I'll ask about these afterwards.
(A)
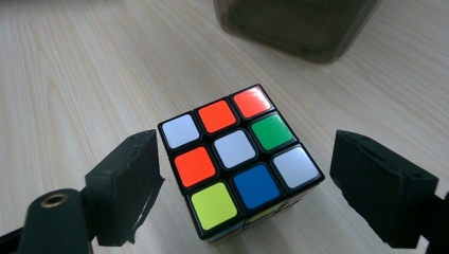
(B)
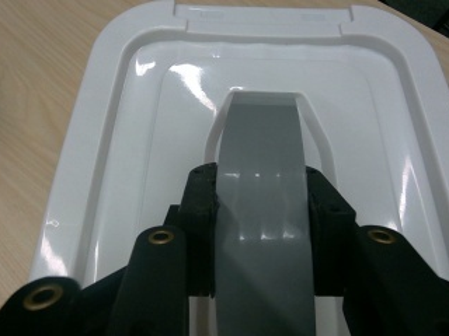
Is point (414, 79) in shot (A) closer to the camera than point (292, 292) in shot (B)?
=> no
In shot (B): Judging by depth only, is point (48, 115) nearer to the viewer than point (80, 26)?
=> yes
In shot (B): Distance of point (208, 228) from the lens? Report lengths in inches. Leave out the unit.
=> 2.9
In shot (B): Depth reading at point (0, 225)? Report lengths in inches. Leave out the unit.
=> 9.7
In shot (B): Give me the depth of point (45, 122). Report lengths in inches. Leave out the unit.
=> 11.2
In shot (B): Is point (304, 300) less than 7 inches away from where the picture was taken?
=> yes
